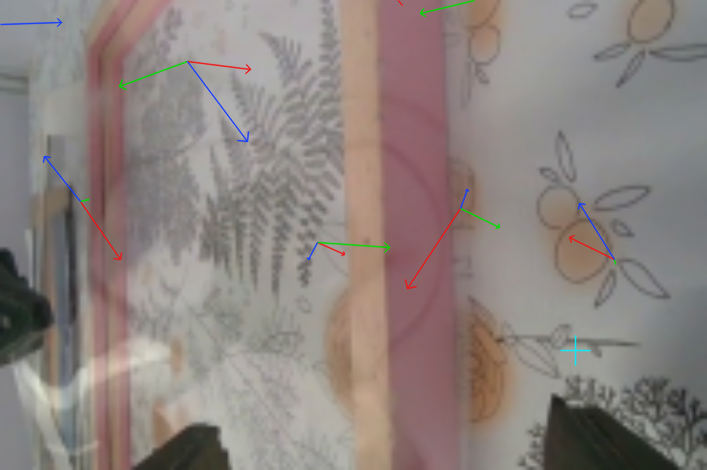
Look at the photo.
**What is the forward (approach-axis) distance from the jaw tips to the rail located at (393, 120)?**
Approx. 6.0 cm

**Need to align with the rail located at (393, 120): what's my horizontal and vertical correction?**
Right by 0.1 cm; up by 4.1 cm

